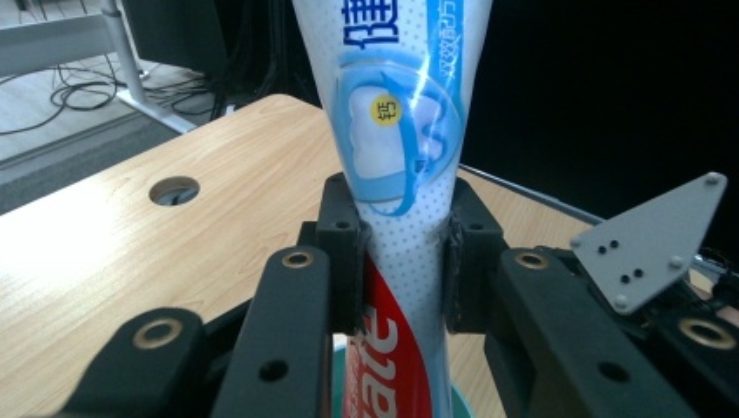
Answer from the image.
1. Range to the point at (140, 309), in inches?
It's about 12 inches away.
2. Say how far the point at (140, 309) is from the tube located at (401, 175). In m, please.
The distance is about 0.29 meters.
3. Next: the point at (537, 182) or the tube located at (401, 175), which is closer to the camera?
The tube located at (401, 175) is closest.
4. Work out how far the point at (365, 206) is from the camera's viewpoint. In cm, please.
Looks like 9 centimeters.
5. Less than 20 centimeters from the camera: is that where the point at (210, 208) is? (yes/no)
No
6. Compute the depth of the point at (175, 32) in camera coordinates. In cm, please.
165 centimeters.
